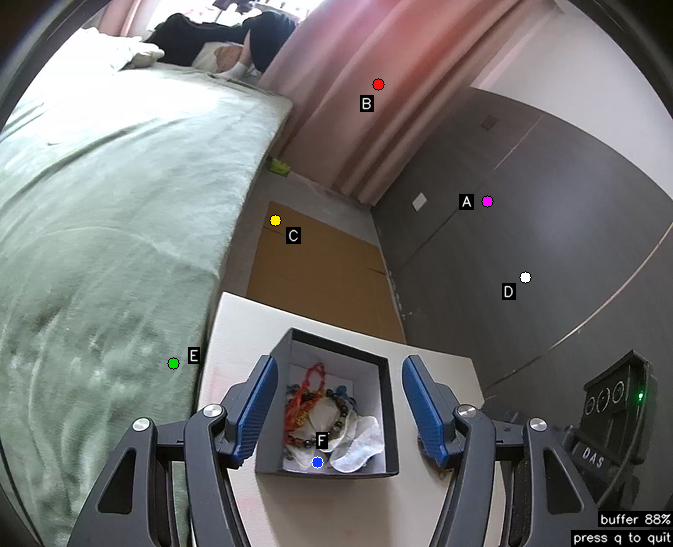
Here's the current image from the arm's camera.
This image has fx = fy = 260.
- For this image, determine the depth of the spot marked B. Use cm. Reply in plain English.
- The depth is 104.7 centimetres.
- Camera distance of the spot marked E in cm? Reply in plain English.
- I'd estimate 18.3 centimetres.
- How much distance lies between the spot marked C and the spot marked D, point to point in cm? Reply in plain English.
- They're about 103.8 centimetres apart.
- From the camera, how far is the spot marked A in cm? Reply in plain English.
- Roughly 88.9 centimetres.
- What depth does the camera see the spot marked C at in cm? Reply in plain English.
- It's roughly 113.0 centimetres from the lens.
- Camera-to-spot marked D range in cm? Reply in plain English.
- That's 67.6 centimetres.
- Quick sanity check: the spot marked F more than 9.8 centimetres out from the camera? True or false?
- True.
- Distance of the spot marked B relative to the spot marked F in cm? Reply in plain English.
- Roughly 154.1 centimetres.
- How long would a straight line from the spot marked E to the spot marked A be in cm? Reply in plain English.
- Around 111.8 centimetres, point to point.
